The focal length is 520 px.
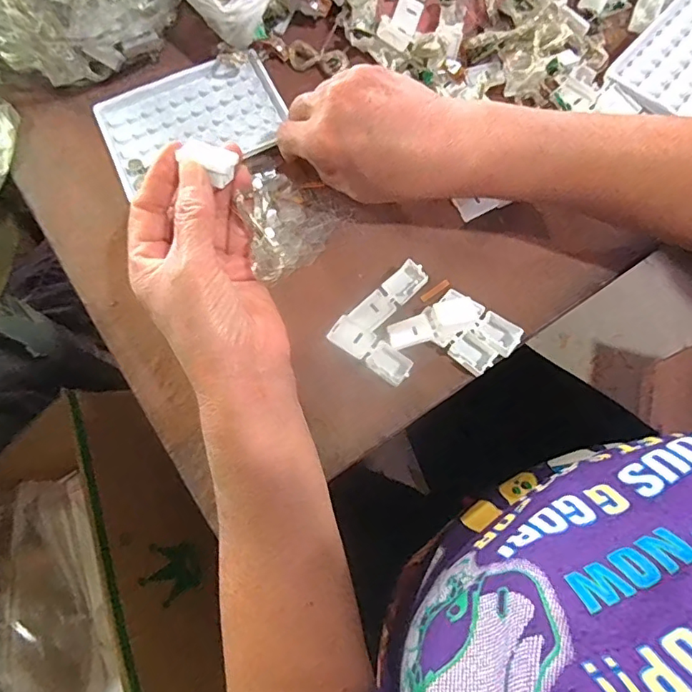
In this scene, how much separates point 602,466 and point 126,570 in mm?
478

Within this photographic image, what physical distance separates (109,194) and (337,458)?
0.25 metres

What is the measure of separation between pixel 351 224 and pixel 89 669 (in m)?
0.75

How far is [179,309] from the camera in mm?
252

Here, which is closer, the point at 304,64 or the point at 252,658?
the point at 252,658

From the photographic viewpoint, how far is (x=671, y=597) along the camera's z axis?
20.3 cm

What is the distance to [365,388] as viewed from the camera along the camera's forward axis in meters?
0.33

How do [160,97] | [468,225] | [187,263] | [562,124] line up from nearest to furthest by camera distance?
[187,263] < [562,124] < [468,225] < [160,97]

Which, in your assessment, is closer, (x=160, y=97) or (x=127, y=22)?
(x=127, y=22)

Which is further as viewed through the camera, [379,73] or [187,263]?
[379,73]

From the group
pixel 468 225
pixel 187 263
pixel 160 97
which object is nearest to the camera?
pixel 187 263

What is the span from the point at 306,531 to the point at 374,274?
0.561 feet

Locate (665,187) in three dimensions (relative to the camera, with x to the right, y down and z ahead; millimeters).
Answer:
(171, -85, 277)

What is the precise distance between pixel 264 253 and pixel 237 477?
0.12 m

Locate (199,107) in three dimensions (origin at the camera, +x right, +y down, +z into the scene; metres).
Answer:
(-0.113, -0.183, 0.397)

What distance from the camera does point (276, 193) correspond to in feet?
1.22

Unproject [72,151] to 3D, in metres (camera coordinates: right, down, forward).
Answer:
(-0.205, -0.145, 0.387)

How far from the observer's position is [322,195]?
1.207 feet

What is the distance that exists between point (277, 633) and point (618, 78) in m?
0.43

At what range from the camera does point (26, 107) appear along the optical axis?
40.4 cm

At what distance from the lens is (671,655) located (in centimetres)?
18.8

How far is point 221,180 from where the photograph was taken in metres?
0.27

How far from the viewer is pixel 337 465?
31.0cm
